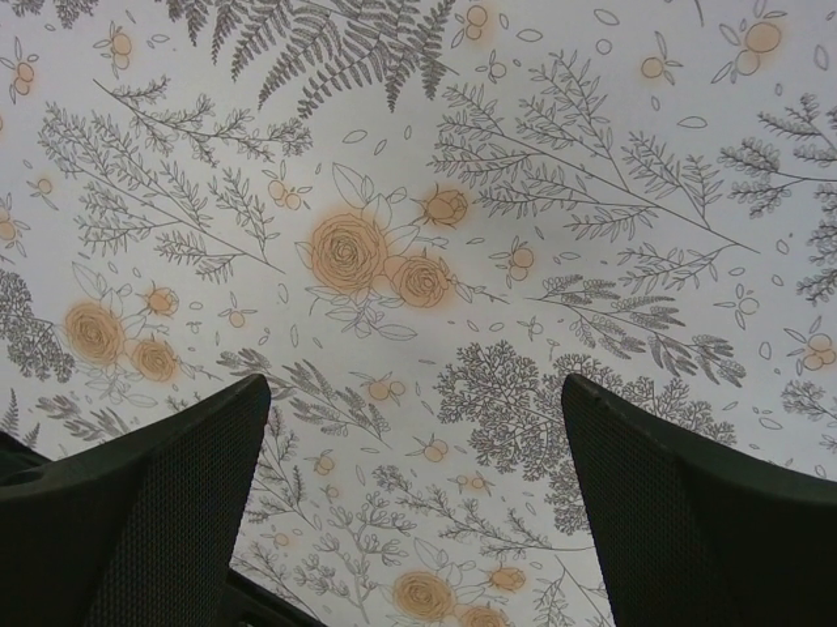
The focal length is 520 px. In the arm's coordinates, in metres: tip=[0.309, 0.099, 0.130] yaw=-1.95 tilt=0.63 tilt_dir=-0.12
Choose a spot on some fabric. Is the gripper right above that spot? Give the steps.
Fabric: at (408, 209)
Where the gripper would land: (459, 298)
Offset right in the image ≈ -0.026 m
Offset up in the image ≈ 0.044 m
Image right, in the arm's axes = (cos(yaw), sin(yaw)) = (cos(-1.95), sin(-1.95)) = (-0.370, -0.929)
Image up, in the arm's axes = (-sin(yaw), cos(yaw)) = (0.929, -0.370)
Move = offset right * image right + offset up * image up = -0.026 * (-0.370, -0.929) + 0.044 * (0.929, -0.370) = (0.050, 0.008) m
Goal = tip + move = (0.309, 0.099) + (0.050, 0.008) = (0.359, 0.107) m
Length of the move = sqrt(0.050^2 + 0.008^2) = 0.051 m
Lined up (within 0.02 m)? 0.051 >= 0.02, so no
